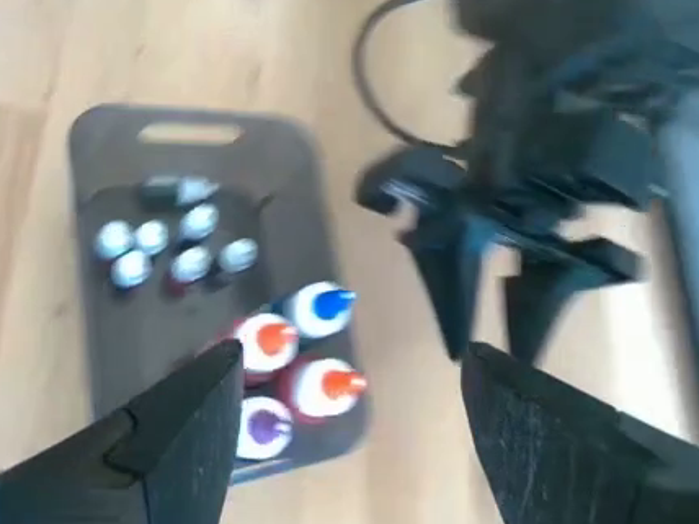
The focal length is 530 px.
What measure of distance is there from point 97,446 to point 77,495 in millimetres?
20

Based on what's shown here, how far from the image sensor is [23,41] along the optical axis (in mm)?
332

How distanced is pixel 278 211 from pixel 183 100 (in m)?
0.104

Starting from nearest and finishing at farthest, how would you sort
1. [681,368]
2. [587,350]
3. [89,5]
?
[89,5] → [587,350] → [681,368]

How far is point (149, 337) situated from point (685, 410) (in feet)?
1.618

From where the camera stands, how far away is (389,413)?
0.377 metres

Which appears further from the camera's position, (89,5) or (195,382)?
(89,5)

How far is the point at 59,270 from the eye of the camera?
0.991 feet

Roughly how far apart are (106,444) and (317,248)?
0.931ft

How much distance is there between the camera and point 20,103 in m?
0.319

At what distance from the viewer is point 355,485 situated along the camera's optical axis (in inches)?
13.80

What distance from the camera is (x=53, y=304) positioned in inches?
11.61

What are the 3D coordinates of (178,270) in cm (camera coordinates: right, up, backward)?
(-10.6, -0.5, -32.5)

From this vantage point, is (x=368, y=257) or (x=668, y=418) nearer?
(x=368, y=257)

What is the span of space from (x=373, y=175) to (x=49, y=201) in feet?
0.637

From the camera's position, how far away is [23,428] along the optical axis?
0.269m

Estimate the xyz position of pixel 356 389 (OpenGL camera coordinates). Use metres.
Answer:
(0.003, -0.061, -0.255)

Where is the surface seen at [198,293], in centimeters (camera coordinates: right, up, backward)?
(-9.7, -2.0, -33.6)

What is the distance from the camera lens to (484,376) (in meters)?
0.099

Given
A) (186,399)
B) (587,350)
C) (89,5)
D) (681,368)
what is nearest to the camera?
(186,399)

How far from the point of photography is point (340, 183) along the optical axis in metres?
0.414

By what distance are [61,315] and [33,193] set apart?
77mm

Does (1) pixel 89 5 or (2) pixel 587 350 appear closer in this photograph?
(1) pixel 89 5
